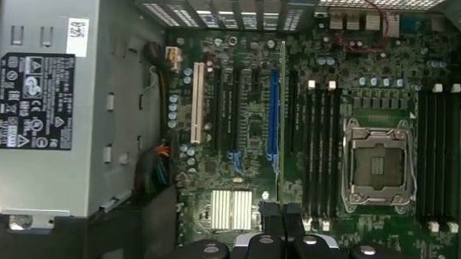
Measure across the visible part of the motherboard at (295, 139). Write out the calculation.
Actual span ≈ 30.9 cm
Edge pixels: (173, 138), (456, 141)
Span in pixels = √((456 − 173)² + (141 − 138)²) = 283 px
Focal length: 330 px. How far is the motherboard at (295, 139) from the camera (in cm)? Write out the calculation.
Depth = focal length × actual span ÷ span in pixels = 330 × 30.9 ÷ 283 = 36.0 cm
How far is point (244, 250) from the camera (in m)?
0.097
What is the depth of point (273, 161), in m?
0.349
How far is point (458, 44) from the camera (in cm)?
36.8
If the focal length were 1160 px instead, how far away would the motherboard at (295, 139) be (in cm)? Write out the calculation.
Depth = focal length × actual span ÷ span in pixels = 1160 × 30.9 ÷ 283 = 126.7 cm
